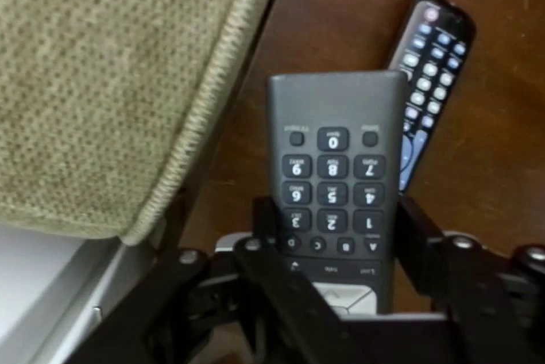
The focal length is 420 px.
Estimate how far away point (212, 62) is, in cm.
14.8
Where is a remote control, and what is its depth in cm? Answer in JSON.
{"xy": [335, 111], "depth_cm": 14.9}
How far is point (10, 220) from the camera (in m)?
0.16
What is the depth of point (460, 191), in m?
0.32
